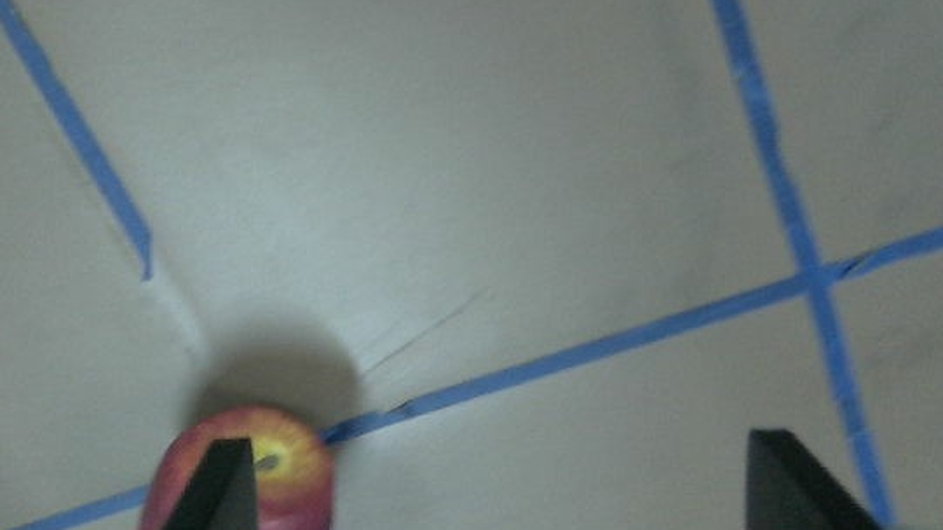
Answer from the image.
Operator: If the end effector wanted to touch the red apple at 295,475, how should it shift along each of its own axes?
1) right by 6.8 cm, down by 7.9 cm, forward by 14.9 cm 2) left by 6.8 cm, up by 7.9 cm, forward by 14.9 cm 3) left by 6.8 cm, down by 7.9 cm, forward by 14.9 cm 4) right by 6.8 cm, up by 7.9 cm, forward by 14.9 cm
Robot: 3
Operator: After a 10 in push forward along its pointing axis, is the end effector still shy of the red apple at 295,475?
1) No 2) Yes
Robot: 1
